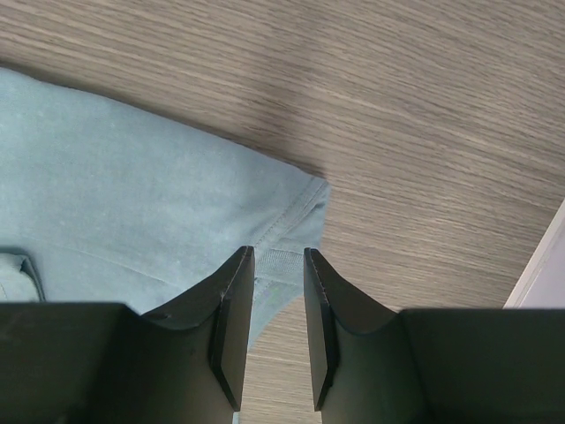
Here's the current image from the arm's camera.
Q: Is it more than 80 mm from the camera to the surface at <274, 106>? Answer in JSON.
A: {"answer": true}
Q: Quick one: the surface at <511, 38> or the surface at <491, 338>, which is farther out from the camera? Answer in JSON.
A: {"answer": "surface at <511, 38>"}
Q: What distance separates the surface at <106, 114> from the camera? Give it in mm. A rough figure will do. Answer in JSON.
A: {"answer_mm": 175}
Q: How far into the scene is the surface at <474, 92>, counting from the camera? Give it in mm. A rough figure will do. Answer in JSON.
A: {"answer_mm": 193}
